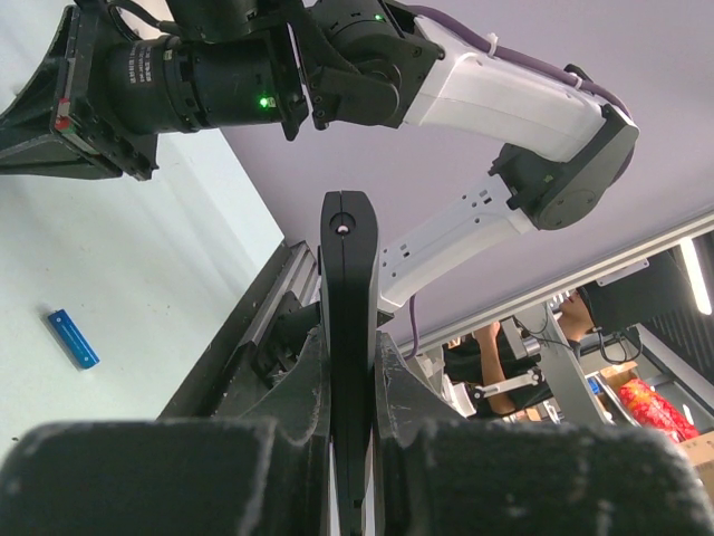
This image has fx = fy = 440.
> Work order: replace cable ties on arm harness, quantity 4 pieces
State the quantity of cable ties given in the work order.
The work order gives a quantity of 4 pieces.
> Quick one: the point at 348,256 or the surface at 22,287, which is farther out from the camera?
surface at 22,287
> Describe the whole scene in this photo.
A black gripper fills the bottom and centre of the view, with a black and white robot arm reaching over a white tabletop. A small blue cylinder lies on the table. Past a pale partition on the right, part of a person, some shelving and assorted equipment can be seen.
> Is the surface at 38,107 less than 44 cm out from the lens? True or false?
True
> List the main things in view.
Robot arm, black gripper, blue cylinder, white tabletop, pale partition, person, red bag-like item
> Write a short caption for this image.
Robot arm over a white workbench
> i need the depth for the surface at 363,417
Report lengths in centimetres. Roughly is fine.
10
